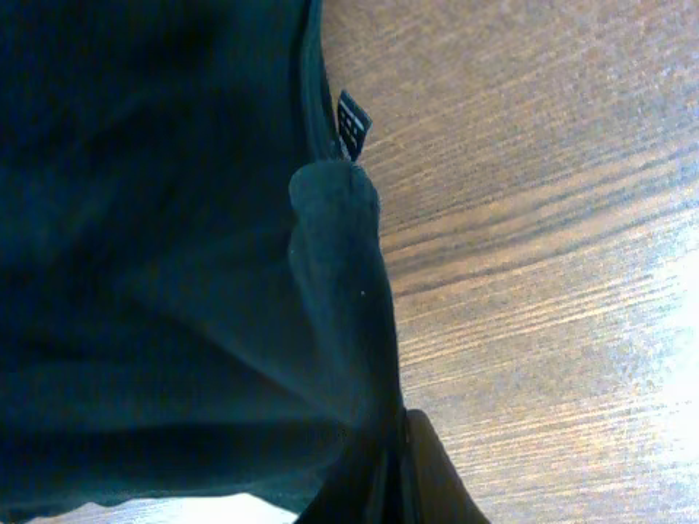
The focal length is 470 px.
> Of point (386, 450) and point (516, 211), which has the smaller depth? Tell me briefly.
It looks like point (386, 450) is nearer.
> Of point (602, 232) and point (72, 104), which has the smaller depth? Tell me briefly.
It looks like point (602, 232) is nearer.
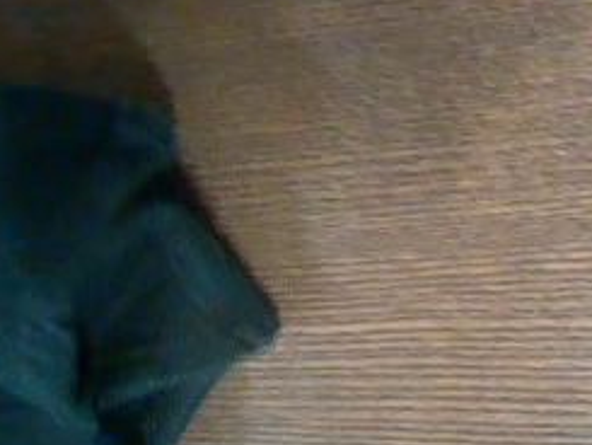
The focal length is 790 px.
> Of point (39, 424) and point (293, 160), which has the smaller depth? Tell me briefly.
It looks like point (293, 160) is nearer.
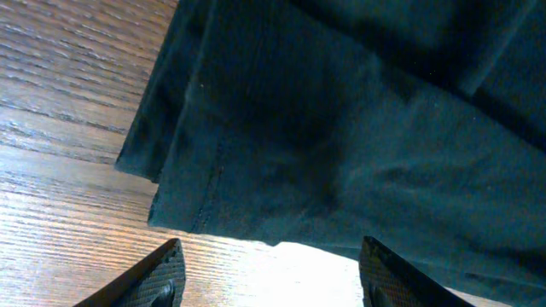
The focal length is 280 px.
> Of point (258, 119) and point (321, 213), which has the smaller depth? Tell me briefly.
It looks like point (258, 119) is nearer.
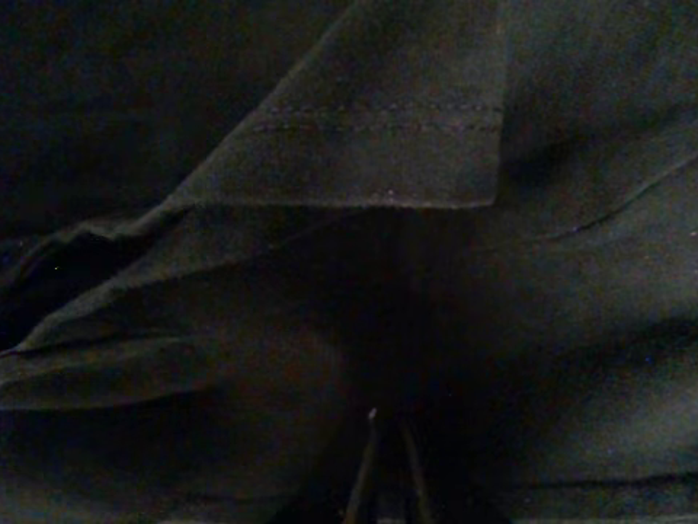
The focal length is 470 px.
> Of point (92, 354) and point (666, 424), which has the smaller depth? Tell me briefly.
It looks like point (666, 424) is nearer.
